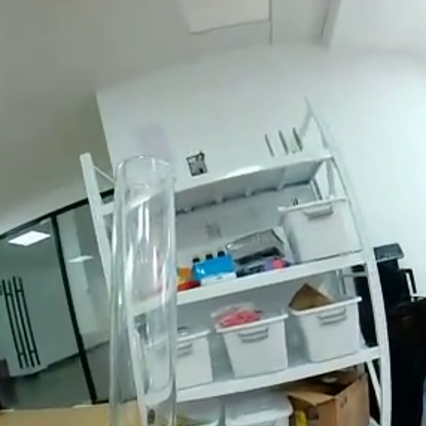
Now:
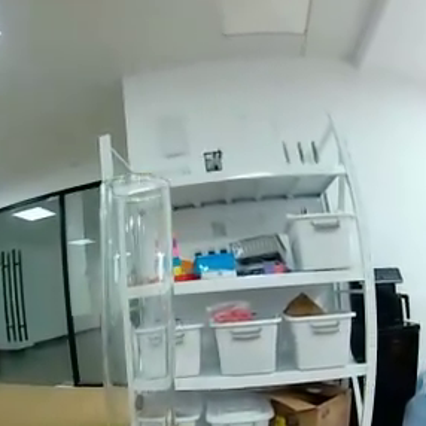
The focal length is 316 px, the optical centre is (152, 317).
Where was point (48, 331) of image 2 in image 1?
[59, 352]
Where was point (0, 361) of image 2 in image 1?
[16, 388]
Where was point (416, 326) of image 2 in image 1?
[424, 300]
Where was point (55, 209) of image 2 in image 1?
[49, 230]
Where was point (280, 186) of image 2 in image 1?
[268, 179]
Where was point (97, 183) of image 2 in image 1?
[86, 201]
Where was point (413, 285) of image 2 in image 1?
[415, 258]
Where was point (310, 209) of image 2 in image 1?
[301, 199]
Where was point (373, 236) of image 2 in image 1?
[367, 216]
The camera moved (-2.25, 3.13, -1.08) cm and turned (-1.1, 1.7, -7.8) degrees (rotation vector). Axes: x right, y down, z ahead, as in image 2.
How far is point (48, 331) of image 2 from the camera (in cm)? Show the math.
Match in image 1: (59, 352)
Lens distortion: small
Corrected for the turn = (59, 352) rotated by (1.1, -1.7, 7.8) degrees = (45, 333)
Parallax in x = 45 - 48 = -3 px, too small to triangulate
Depth by eye ~ 352.5 cm
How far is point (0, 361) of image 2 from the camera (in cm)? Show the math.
Match in image 1: (16, 388)
Lens distortion: too large to triangulate
Depth by eye ~ 370.5 cm
